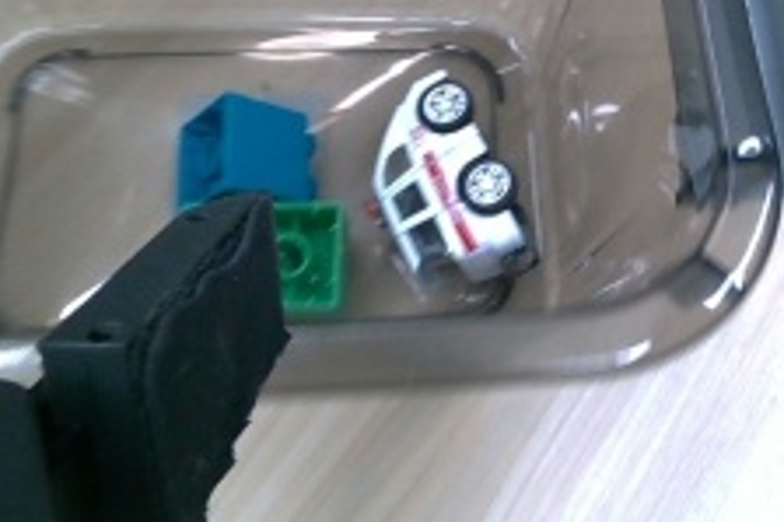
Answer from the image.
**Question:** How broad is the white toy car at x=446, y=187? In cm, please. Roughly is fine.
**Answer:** 4 centimetres

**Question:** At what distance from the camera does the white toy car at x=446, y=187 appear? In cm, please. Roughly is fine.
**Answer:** 22 centimetres

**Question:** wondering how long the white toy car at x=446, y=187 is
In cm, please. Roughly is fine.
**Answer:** 6 centimetres

